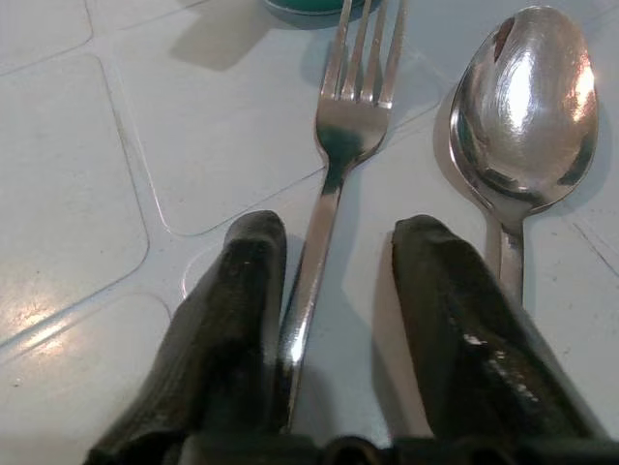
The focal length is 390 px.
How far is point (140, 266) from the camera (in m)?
0.11
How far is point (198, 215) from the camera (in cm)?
11.9
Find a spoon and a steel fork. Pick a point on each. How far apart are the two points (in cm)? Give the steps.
Spoon: at (522, 97), depth ≈ 11.1 cm
Steel fork: at (338, 156), depth ≈ 12.1 cm
Difference across the image ≈ 5.4 cm
Depth difference = 12.1 − 11.1 = 1.0 cm
Distance = √(difference across the image² + depth difference²) = √(5.4² + 1.0²) = 5.5 cm
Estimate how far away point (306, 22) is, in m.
0.16
